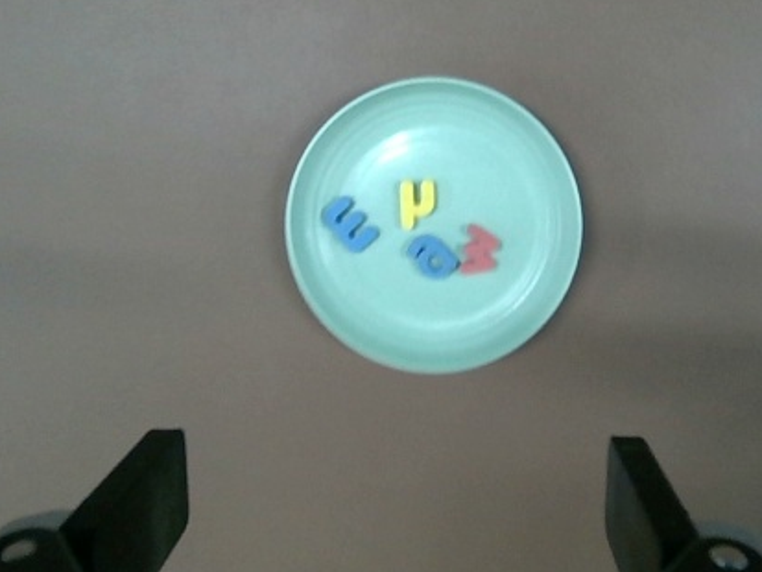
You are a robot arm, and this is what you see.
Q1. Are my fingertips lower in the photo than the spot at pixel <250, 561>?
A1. no

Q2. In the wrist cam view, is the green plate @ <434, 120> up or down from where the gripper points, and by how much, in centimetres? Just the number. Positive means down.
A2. -8.9

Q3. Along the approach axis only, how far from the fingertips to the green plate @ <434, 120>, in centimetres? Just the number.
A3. 34.2

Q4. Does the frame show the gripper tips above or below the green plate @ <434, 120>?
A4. below

